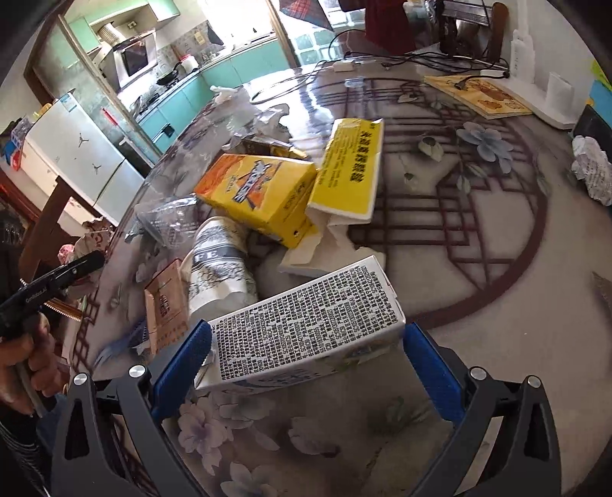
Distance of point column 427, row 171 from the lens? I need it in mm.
About 189 mm from the camera.

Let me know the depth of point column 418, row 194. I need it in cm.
Roughly 18.0 cm from the viewpoint.

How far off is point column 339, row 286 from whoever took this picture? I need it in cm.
The camera is 11.2 cm from point column 339, row 286.

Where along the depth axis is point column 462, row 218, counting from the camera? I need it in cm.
Depth: 15.6 cm.

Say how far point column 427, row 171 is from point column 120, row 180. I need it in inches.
Straight line: 77.4 in.

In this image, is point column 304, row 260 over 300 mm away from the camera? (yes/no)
No

